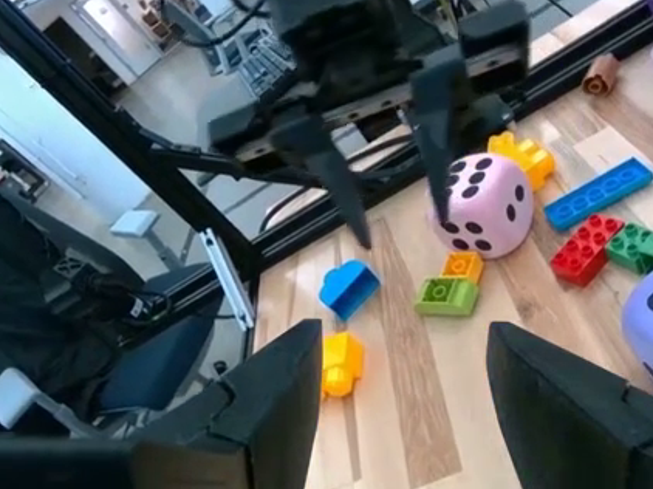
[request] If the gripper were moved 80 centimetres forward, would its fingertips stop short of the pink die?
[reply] no
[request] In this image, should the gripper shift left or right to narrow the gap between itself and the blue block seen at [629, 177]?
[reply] right
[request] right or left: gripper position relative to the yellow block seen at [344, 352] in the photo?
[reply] right
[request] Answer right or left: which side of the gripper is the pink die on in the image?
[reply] right
